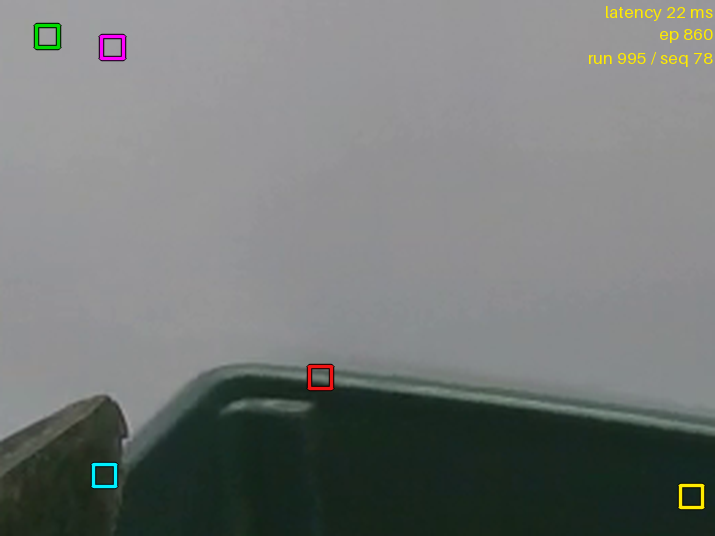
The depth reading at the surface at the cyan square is 5.8 inches.
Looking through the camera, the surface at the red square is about 18.5 inches away.
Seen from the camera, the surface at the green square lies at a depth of 18.6 inches.
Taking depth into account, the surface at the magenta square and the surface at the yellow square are 12.1 inches apart.
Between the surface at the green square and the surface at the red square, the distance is 7.4 inches.
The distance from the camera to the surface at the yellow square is 16.6 inches.
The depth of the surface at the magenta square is 18.3 inches.
